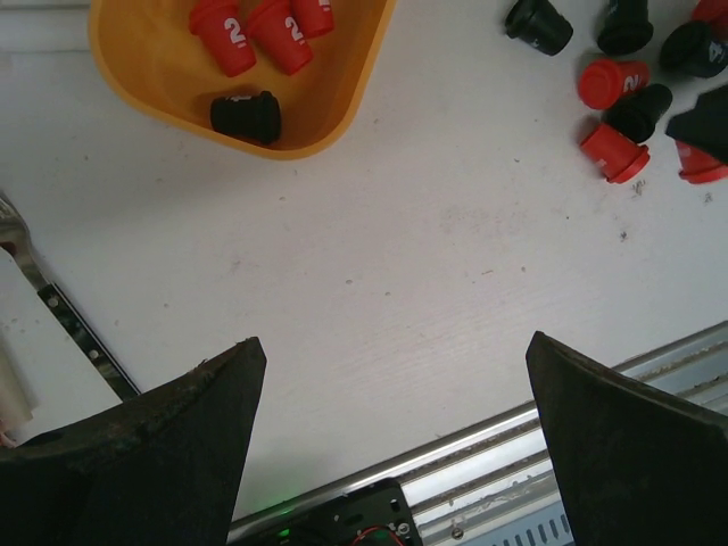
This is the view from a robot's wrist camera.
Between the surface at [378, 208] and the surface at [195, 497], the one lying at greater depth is the surface at [378, 208].
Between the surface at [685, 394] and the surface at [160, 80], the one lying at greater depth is the surface at [685, 394].
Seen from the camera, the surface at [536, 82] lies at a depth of 35.4 centimeters.
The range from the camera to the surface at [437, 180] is 35.2 centimeters.
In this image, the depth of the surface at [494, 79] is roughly 35.0 centimeters.
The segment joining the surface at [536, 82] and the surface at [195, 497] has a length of 37.1 centimeters.
